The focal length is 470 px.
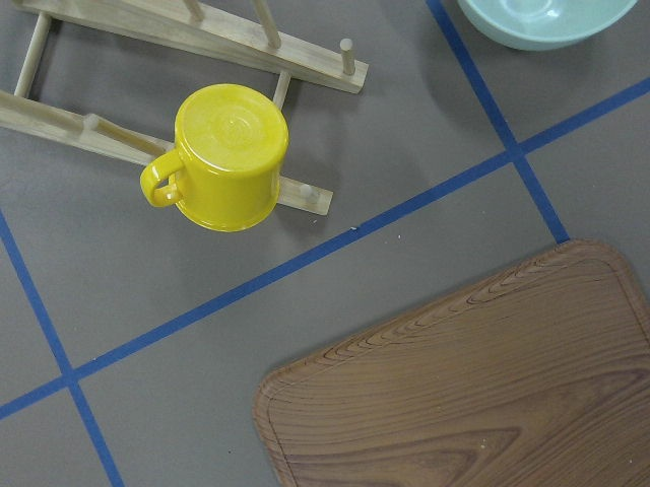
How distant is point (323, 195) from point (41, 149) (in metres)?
0.247

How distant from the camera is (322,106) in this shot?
0.377 meters

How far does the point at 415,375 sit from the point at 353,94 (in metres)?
0.223

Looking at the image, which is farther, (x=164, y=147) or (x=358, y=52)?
(x=358, y=52)

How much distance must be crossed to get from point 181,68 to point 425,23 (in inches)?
7.87

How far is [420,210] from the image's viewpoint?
1.204ft

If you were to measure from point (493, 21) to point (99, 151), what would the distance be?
0.310m

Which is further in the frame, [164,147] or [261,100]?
[164,147]

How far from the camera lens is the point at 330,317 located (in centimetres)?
37.0

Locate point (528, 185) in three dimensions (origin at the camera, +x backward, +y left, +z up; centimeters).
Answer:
(-36.1, -15.6, 4.6)

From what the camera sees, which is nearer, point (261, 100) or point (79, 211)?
point (261, 100)

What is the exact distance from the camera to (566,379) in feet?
1.115

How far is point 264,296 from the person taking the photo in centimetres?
37.6

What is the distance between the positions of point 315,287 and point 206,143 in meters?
0.151

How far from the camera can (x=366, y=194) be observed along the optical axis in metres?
0.371

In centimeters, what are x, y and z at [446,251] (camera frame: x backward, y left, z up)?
(-36.4, -9.3, -0.4)

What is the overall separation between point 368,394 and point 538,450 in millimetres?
128

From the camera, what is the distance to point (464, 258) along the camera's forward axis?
362 millimetres

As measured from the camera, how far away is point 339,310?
37.0 centimetres

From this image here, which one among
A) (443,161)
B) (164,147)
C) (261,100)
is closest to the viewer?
(261,100)

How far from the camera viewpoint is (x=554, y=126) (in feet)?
1.185

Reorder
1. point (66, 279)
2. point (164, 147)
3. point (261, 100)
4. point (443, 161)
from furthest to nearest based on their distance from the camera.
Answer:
point (66, 279), point (443, 161), point (164, 147), point (261, 100)

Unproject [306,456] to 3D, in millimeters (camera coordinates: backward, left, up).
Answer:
(-356, 14, -159)
